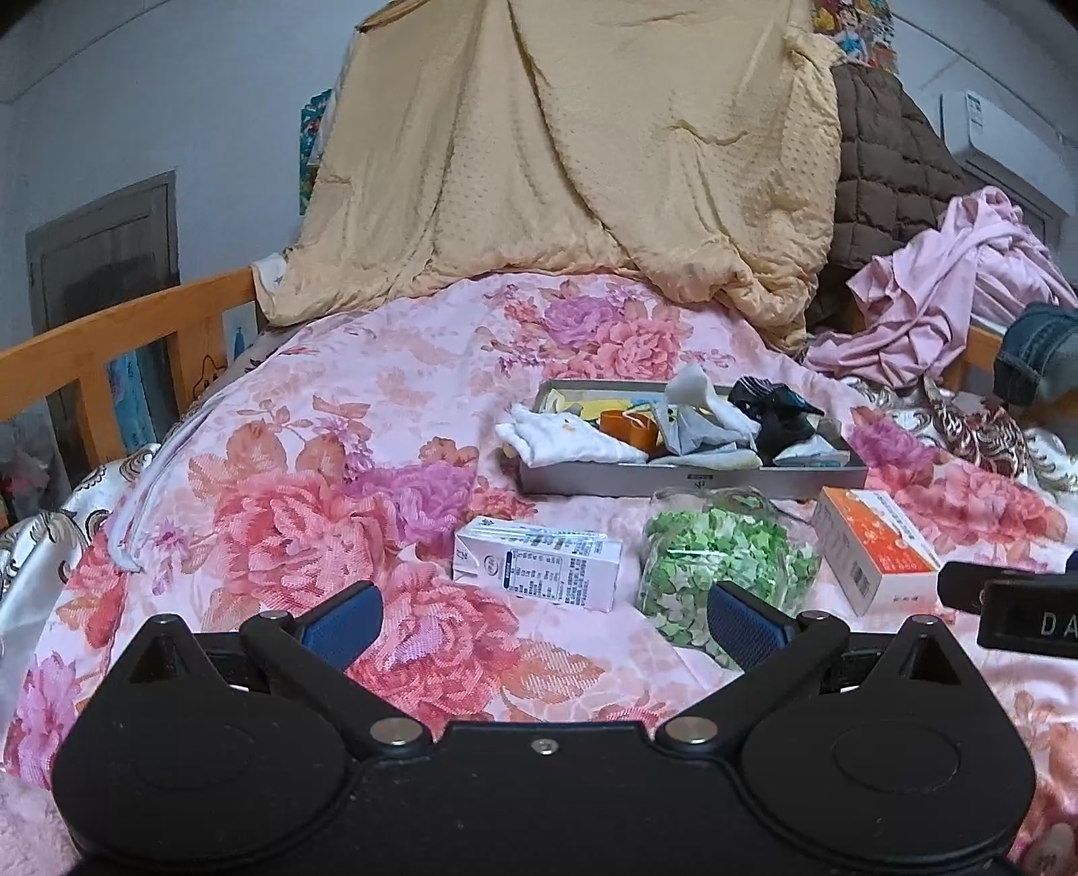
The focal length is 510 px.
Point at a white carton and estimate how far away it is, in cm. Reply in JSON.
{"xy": [540, 561], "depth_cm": 33.0}
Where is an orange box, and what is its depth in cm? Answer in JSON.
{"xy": [873, 550], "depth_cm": 32.6}
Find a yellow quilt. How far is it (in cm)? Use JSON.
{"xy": [573, 155], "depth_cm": 93.7}
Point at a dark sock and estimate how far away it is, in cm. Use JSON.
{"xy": [775, 408], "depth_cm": 48.0}
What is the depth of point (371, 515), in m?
0.35
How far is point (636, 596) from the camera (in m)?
0.34
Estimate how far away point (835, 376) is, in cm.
70.3
